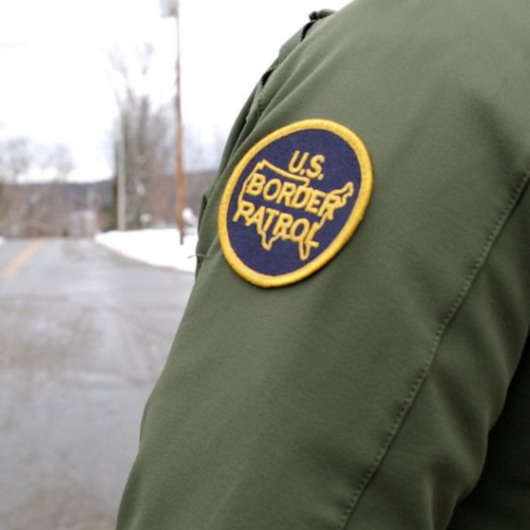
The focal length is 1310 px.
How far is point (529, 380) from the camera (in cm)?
70.1
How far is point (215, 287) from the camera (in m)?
0.691
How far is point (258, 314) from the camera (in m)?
0.664
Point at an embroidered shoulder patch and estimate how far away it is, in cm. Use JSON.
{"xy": [294, 201], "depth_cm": 67.8}
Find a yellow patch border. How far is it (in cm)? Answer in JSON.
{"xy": [340, 236], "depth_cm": 65.7}
